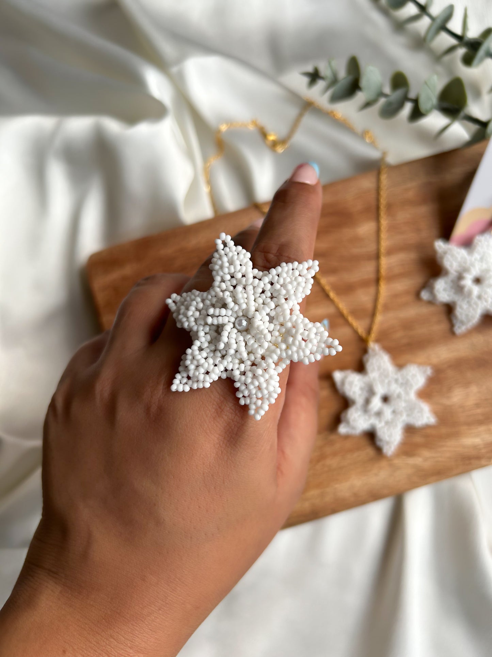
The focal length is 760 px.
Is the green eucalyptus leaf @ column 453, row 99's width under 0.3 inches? No.
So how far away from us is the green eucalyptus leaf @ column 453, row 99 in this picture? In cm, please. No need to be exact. 50 centimeters.
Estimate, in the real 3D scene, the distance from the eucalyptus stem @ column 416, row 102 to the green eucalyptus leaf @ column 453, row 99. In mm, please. 26 millimeters.
